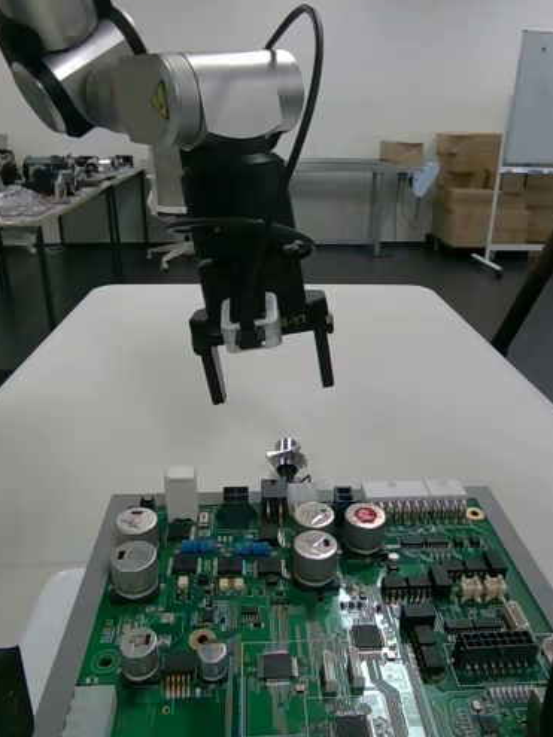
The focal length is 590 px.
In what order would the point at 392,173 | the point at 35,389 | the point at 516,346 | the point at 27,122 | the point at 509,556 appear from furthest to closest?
the point at 392,173 > the point at 27,122 > the point at 516,346 > the point at 35,389 > the point at 509,556

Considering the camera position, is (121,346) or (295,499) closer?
(295,499)

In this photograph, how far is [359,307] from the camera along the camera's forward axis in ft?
3.798

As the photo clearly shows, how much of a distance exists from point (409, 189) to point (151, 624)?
559.0cm

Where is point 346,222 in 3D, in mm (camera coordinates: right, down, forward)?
(650, -1350, 5438)

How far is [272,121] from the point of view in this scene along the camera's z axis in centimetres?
43.3

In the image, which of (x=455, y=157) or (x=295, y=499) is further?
(x=455, y=157)

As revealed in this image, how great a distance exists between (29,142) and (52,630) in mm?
5448

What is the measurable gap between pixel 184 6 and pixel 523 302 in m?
4.888

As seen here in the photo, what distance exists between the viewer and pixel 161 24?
502.9cm

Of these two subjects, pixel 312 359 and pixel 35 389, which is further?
pixel 312 359

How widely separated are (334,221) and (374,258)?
0.539 meters

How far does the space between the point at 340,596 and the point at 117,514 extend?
111 mm

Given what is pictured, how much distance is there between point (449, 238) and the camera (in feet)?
17.071

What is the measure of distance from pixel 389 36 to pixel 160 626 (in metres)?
5.686

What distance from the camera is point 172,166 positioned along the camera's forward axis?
15.523ft

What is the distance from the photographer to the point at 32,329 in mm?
3198

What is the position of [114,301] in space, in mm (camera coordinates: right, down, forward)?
(-324, -134, 1186)

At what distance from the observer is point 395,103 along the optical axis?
16.888ft

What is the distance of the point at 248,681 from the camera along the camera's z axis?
0.639 ft

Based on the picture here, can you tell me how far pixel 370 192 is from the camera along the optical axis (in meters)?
5.341

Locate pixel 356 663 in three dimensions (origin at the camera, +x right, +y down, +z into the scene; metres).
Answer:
(0.028, 0.101, 0.197)

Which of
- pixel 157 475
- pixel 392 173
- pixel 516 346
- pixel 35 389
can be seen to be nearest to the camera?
pixel 157 475
